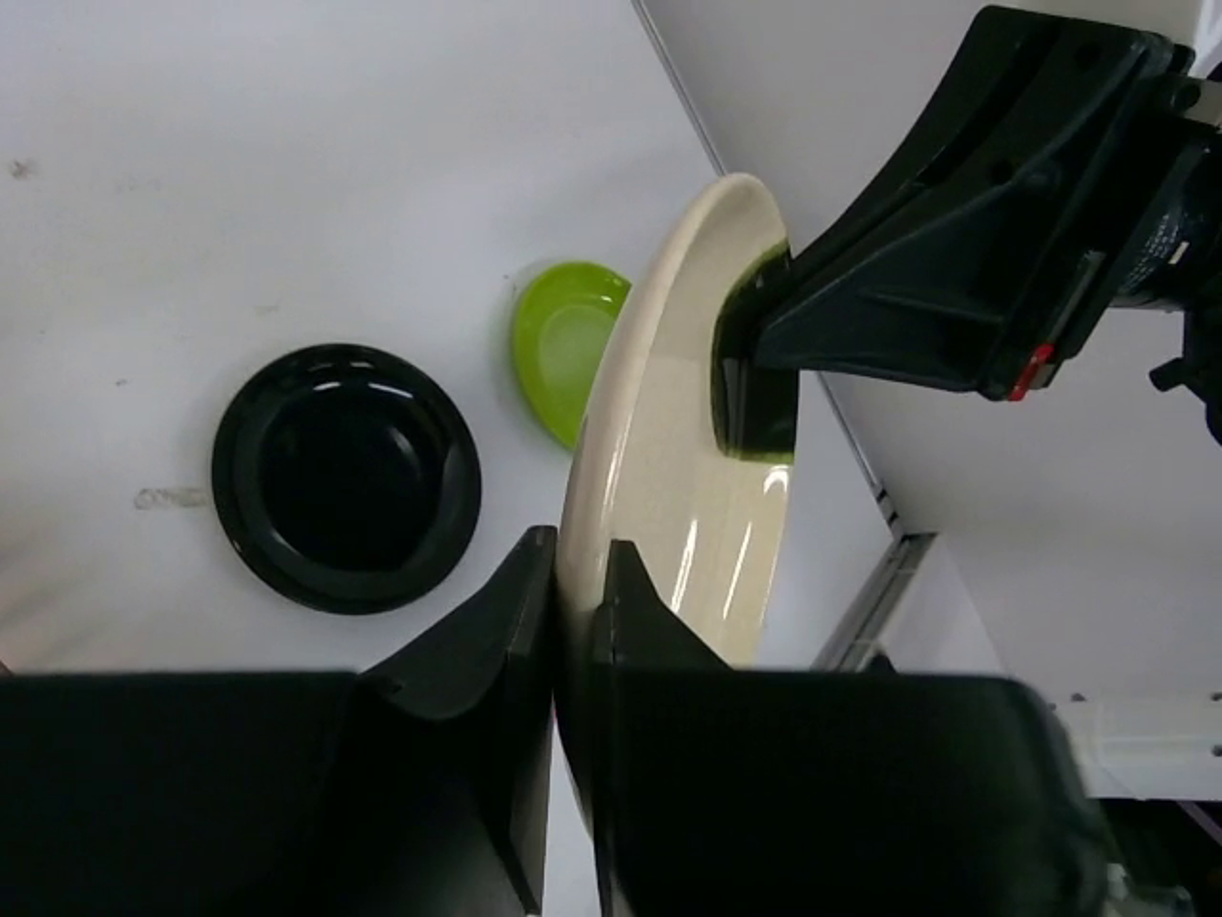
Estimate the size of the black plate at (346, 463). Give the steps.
Real size ≈ 14.6 cm
Edges: (249, 382), (444, 577)
Size in the image = √((444 - 249)² + (577 - 382)²) = 276 px
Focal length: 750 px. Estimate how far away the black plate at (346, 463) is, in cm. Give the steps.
Depth = focal length · real size / size in the image = 750 · 14.6 / 276 = 39.7 cm
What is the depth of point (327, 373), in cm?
40.9
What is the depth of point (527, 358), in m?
0.507
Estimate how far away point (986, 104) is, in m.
0.207
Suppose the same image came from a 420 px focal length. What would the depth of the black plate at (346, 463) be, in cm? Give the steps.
Depth = focal length · real size / size in the image = 420 · 14.6 / 276 = 22.2 cm
